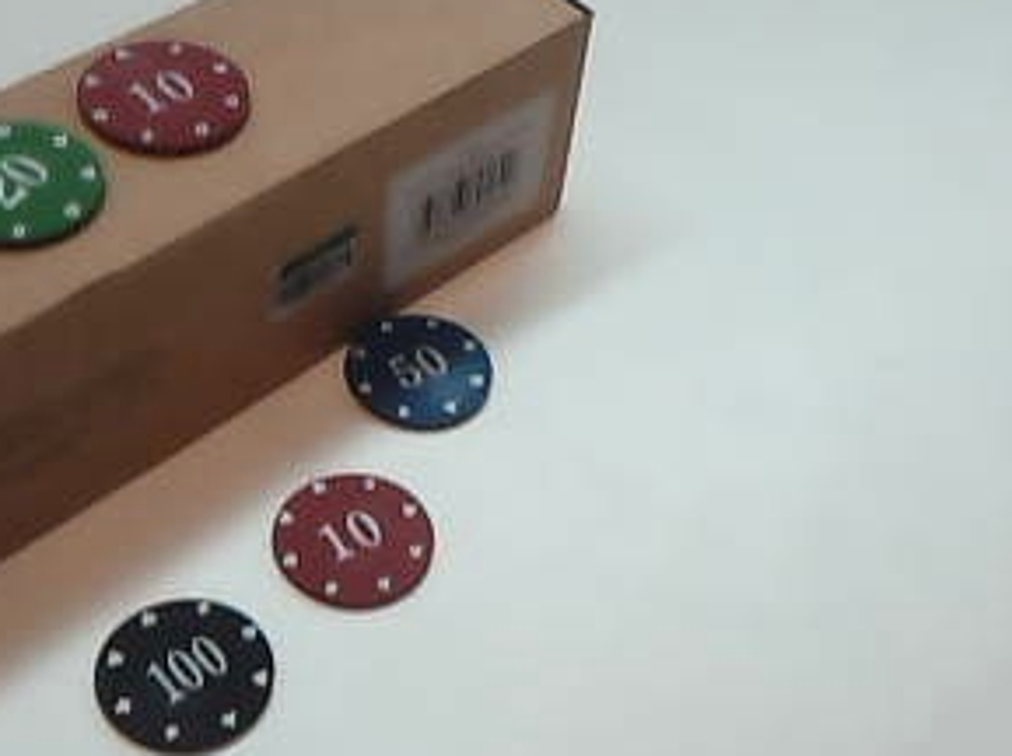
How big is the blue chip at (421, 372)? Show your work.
Real span ≈ 3.8 cm
Edge pixels: (352, 349), (488, 395)
Span in the image = √((488 - 352)² + (395 - 349)²) = 144 px
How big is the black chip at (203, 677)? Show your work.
Real span ≈ 3.8 cm
Edge pixels: (96, 677), (271, 677)
Span in the image = 271 - 96 = 175 px
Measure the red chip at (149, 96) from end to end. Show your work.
Real span ≈ 3.8 cm
Edge pixels: (78, 96), (250, 96)
Span in the image = 250 - 78 = 172 px
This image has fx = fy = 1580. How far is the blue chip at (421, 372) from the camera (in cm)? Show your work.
Distance = focal length · real span / span in the image = 1580 · 3.8 / 144 = 41.7 cm
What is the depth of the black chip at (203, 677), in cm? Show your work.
Distance = focal length · real span / span in the image = 1580 · 3.8 / 175 = 34.3 cm
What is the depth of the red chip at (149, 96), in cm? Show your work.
Distance = focal length · real span / span in the image = 1580 · 3.8 / 172 = 34.9 cm
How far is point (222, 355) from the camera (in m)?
0.376
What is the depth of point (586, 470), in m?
0.400
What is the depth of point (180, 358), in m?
0.365
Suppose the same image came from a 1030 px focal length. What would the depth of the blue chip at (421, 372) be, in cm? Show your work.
Distance = focal length · real span / span in the image = 1030 · 3.8 / 144 = 27.2 cm
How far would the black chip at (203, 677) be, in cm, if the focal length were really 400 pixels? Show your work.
Distance = focal length · real span / span in the image = 400 · 3.8 / 175 = 8.7 cm
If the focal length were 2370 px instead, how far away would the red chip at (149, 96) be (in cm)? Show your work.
Distance = focal length · real span / span in the image = 2370 · 3.8 / 172 = 52.4 cm
